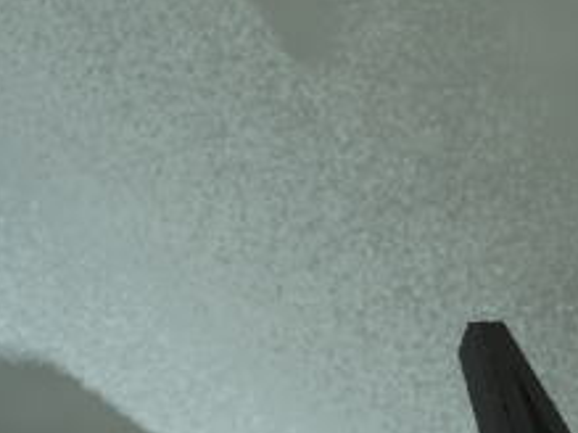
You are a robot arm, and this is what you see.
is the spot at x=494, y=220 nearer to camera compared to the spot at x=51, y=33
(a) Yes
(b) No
b
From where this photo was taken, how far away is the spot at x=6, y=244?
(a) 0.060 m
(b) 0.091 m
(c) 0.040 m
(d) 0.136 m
d
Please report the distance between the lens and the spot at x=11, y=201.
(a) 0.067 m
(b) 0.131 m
b
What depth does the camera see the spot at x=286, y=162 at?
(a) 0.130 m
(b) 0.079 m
a
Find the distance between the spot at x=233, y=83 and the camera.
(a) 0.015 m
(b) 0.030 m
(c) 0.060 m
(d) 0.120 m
d
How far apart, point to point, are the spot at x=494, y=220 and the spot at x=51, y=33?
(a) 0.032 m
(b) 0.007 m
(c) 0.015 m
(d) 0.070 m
d
